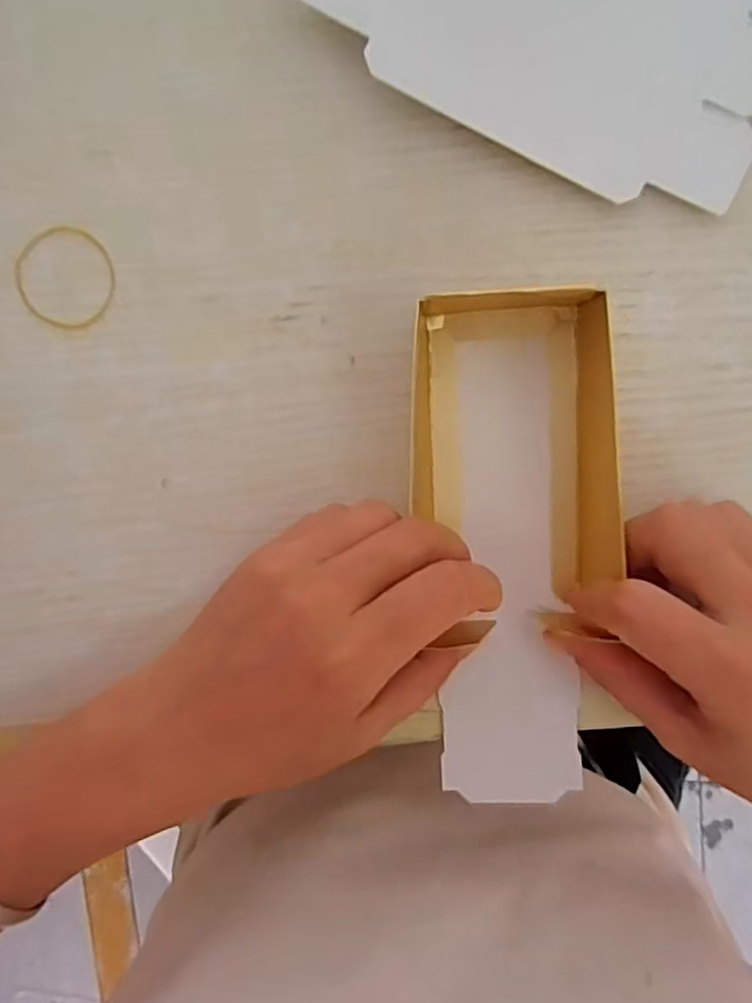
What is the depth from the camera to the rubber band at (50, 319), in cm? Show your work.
Edges: (64, 225), (64, 331)
Physical span parallel to the image plane ≈ 3.8 cm
Apparent span = 331 - 225 = 106 px
Focal length ≈ 660 px
Depth = focal length * physical span / apparent span = 660 * 3.8 / 106 = 23.7 cm
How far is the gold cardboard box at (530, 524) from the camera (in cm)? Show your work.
Edges: (506, 292), (534, 804)
Physical span parallel to the image plane ≈ 17.9 cm
Apparent span = sqrt((534 - 506)^2 + (804 - 292)^2) = 513 px
Depth = focal length * physical span / apparent span = 660 * 17.9 / 513 = 23.0 cm
